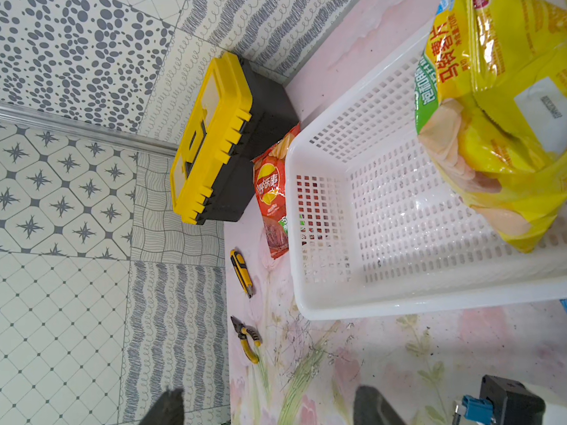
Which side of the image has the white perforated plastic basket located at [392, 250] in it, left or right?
right
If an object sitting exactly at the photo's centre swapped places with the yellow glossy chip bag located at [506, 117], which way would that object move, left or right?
right
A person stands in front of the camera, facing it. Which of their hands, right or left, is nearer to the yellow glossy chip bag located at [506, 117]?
left
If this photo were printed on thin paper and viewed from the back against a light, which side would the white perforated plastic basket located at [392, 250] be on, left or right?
left
